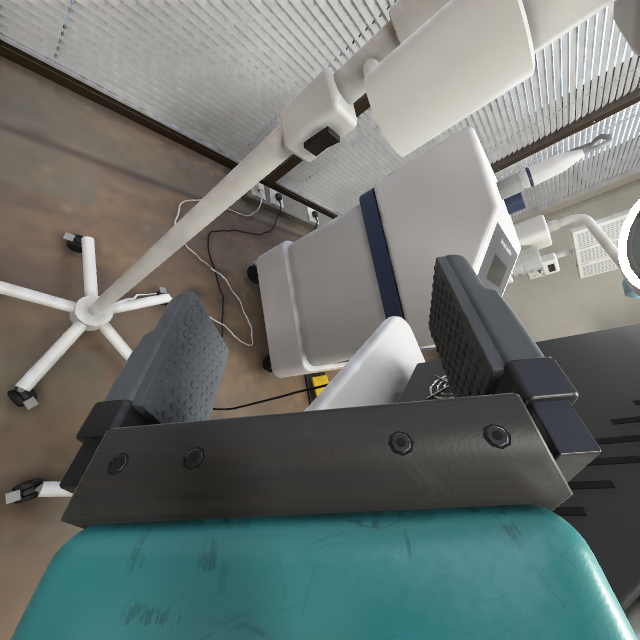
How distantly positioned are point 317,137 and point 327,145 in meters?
0.02

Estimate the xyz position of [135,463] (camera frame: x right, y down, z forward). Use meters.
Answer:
(-0.040, 0.031, 0.066)

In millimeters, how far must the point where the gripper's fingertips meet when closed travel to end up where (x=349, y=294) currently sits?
820

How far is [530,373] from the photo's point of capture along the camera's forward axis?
0.07 meters

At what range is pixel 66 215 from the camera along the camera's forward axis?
849mm

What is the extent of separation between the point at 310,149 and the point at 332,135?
0.03m

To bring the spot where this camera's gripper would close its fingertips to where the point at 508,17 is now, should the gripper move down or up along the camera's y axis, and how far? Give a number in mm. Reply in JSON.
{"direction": "up", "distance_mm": 116}

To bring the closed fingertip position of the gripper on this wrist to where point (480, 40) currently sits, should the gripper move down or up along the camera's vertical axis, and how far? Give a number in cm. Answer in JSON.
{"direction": "up", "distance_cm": 11.3}

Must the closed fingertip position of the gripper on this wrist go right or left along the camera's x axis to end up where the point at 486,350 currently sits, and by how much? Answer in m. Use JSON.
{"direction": "right", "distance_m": 0.044}

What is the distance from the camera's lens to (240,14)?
845 mm

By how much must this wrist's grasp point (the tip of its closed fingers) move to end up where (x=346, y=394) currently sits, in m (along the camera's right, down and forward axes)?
(0.029, 0.085, 0.196)

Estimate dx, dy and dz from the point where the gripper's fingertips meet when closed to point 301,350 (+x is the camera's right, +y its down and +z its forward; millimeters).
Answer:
(-63, 109, 914)

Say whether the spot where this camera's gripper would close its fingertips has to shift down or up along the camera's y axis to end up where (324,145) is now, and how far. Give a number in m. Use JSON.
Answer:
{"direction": "up", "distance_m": 0.173}

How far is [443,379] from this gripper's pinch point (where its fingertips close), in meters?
0.28

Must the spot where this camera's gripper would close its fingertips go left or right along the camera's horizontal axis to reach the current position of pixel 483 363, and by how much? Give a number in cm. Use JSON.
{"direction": "right", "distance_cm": 4.4}

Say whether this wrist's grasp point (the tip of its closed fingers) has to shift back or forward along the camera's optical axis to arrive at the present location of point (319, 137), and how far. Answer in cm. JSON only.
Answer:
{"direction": "forward", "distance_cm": 16.4}

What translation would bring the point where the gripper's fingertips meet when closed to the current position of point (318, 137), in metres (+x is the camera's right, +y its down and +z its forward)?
(-0.001, -0.173, 0.164)

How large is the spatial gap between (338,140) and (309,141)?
1.13 inches

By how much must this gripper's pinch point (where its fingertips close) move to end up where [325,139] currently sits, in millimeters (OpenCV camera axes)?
(6, -173, 167)

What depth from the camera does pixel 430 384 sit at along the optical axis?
36.5 cm
